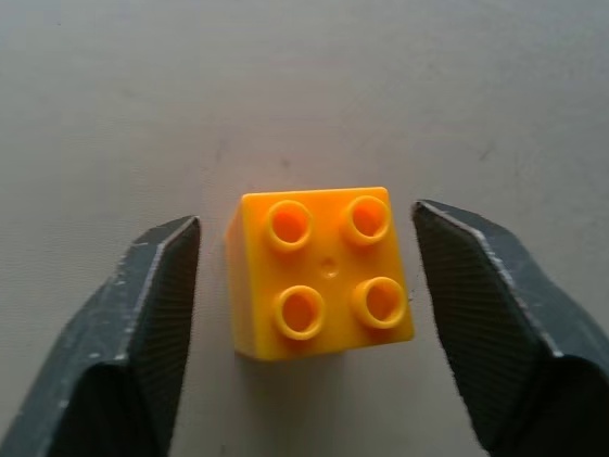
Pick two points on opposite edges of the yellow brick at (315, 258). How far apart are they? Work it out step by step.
Physical size ≈ 3.4 cm
Edges: (308, 191), (326, 353)
Size in the image = √((326 − 308)² + (353 − 191)²) = 163 px
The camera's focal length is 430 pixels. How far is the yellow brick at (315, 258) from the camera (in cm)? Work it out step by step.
Distance from the camera = focal length × physical size / size in the image = 430 × 3.4 / 163 = 9.0 cm
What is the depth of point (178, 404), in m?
0.081
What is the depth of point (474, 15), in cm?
16.5
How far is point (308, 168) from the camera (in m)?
0.130
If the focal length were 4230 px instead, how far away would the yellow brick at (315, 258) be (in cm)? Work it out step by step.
Distance from the camera = focal length × physical size / size in the image = 4230 × 3.4 / 163 = 88.2 cm
